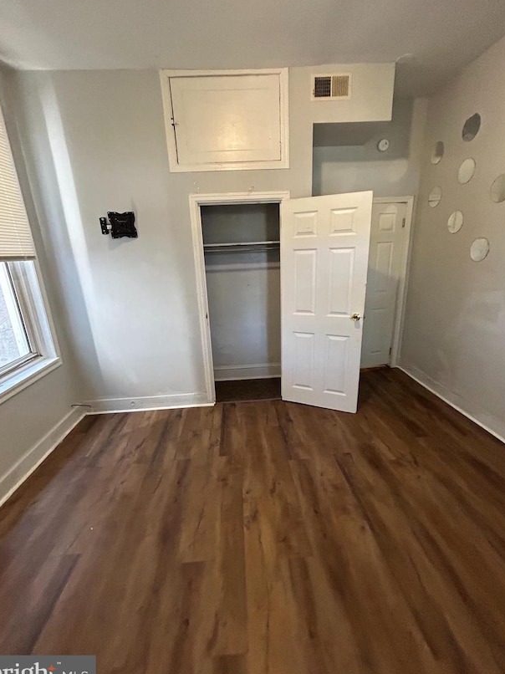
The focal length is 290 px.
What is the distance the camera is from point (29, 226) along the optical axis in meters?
2.47

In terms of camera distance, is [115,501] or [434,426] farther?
[434,426]

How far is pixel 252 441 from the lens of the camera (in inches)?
99.6

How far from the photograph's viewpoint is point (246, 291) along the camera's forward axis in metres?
3.59

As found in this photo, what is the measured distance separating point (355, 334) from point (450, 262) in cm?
126

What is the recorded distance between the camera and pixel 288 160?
2.62m

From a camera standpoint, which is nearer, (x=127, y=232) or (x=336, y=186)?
(x=127, y=232)

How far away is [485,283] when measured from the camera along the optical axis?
2.53 meters

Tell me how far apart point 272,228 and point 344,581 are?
3190 mm

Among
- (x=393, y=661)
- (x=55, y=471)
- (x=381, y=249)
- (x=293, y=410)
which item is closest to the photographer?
(x=393, y=661)

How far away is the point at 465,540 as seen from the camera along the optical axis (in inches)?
63.8

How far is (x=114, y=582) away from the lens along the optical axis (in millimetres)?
1462

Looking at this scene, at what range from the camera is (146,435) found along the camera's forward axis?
2679 millimetres

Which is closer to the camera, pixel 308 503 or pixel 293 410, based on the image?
pixel 308 503

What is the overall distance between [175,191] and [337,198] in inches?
56.3

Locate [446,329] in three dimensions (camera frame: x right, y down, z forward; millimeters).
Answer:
(1969, -71, 2991)

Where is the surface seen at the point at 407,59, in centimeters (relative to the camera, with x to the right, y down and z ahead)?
(127, -228, 242)

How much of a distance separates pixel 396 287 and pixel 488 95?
183 cm

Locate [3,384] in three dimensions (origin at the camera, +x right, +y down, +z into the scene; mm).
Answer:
(-1849, 352, 2131)

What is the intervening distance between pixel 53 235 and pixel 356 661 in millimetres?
3451

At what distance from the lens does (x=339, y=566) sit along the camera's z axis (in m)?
1.50

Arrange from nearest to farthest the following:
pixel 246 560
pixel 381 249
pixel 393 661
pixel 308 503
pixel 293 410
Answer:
pixel 393 661, pixel 246 560, pixel 308 503, pixel 293 410, pixel 381 249

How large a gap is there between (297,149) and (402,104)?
155 centimetres
